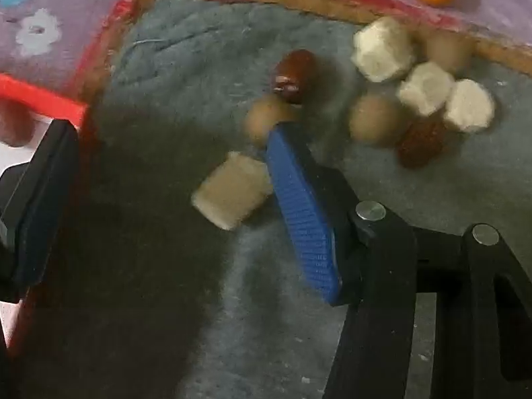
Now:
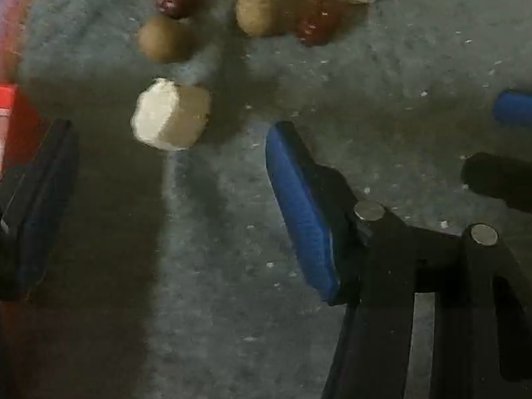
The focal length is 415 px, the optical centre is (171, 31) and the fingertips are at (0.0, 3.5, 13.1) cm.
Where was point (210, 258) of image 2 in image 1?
[253, 363]
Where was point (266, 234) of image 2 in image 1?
[310, 350]
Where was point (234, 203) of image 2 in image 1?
[290, 314]
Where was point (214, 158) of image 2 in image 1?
[286, 262]
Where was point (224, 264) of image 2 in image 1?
[264, 371]
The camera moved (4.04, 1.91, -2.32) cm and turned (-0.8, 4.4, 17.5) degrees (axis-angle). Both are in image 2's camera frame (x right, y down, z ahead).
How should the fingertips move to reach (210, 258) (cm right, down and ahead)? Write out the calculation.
Match in image 1: (253, 363)
Lens distortion: too large to triangulate
Depth ~ 14.1 cm
Right of the camera ~ 1.5 cm
Down from the camera ~ 8.6 cm
From the fingertips = (right, down, depth) - fingertips = (1.5, 8.6, 14.1) - (0.0, 3.5, 13.1) = (1.5, 5.1, 1.0) cm
Between the fingers? no
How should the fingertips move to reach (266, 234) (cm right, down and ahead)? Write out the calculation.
Match in image 1: (310, 350)
Lens distortion: too large to triangulate
Depth ~ 14.6 cm
Right of the camera ~ 3.7 cm
Down from the camera ~ 8.0 cm
From the fingertips = (right, down, depth) - fingertips = (3.7, 8.0, 14.6) - (0.0, 3.5, 13.1) = (3.7, 4.5, 1.5) cm
Between the fingers? no
